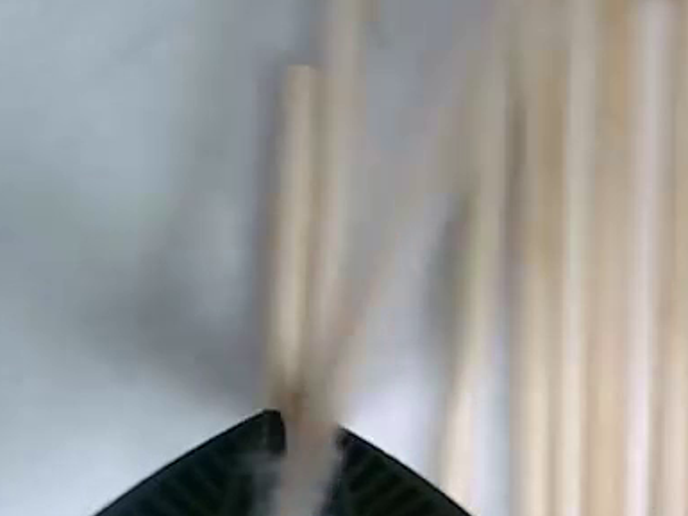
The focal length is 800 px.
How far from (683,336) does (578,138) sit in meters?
0.037

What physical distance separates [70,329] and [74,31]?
0.043m

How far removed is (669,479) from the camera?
13.6cm

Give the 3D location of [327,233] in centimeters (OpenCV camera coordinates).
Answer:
(-0.2, -0.4, 12.3)

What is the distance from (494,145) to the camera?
12.4cm

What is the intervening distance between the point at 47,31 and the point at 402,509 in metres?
0.082

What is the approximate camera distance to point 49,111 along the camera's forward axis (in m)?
0.115

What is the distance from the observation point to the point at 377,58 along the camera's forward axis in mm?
120

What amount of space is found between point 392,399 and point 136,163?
0.179 ft

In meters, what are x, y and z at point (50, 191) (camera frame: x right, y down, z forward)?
(-0.043, -0.010, 0.117)

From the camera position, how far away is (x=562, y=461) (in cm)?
13.4

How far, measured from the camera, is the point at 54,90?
0.114 m

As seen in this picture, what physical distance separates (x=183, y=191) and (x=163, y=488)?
0.043 m

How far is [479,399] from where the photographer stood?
5.18 inches

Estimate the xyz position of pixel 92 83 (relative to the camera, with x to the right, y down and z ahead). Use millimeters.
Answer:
(-36, -25, 115)

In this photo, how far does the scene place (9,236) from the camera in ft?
0.386

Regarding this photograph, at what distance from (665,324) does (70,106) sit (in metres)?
0.098

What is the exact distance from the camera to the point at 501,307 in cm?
12.9
